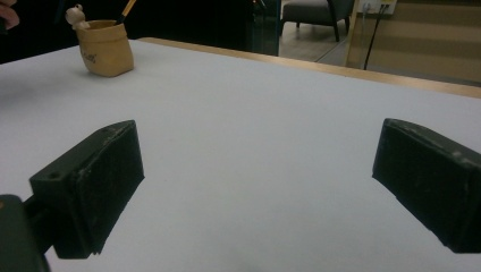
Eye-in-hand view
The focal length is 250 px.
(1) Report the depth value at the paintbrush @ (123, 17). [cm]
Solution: 40.0 cm.
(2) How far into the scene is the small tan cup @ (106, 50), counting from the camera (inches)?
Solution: 15.4 in.
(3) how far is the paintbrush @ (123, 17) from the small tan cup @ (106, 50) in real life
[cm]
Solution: 6.2 cm.
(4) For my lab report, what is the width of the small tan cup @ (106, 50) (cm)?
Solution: 7.5 cm.
